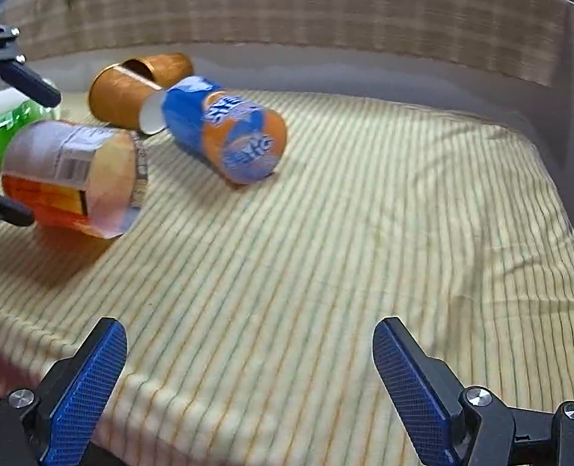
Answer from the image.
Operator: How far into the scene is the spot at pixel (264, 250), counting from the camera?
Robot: 25.2cm
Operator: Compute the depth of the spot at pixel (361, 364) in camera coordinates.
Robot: 18.7cm
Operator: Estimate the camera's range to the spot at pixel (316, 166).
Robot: 32.9cm
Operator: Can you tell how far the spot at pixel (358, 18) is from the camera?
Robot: 38.7cm
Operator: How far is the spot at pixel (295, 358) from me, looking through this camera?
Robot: 19.2cm
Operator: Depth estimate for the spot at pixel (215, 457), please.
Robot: 15.1cm
